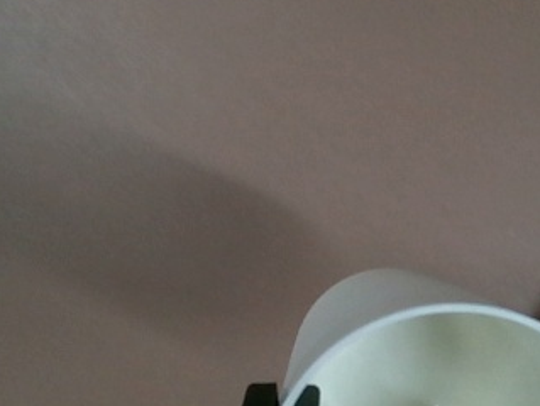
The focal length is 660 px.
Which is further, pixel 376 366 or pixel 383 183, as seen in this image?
pixel 383 183

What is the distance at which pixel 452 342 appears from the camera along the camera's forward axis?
0.202 metres

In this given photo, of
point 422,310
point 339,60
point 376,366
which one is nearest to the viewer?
point 422,310

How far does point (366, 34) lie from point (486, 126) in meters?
0.070

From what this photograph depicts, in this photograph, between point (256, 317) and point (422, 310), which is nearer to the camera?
point (422, 310)

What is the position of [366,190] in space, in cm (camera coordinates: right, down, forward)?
(4.5, -0.6, 30.2)

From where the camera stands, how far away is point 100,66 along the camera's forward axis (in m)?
0.308

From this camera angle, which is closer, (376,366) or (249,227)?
(376,366)

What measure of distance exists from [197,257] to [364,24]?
133 millimetres

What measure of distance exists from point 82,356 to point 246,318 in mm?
78

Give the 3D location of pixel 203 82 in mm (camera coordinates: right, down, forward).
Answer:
(-30, -56, 305)

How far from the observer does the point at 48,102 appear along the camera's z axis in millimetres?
310

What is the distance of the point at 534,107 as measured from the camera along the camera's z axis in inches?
11.64

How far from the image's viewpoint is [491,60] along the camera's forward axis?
296 millimetres

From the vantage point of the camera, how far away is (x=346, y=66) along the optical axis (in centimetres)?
30.1

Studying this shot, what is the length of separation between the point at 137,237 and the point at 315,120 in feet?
0.323

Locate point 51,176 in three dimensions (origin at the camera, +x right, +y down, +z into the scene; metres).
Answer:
(-0.100, -0.012, 0.311)

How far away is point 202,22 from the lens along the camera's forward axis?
304 millimetres

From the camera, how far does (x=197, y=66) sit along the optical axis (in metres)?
0.305

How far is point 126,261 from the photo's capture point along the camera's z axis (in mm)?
310

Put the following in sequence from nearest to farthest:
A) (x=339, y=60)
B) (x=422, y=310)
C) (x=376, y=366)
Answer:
(x=422, y=310)
(x=376, y=366)
(x=339, y=60)

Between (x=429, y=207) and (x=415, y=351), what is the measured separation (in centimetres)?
10.6

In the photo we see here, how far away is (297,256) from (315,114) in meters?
0.066
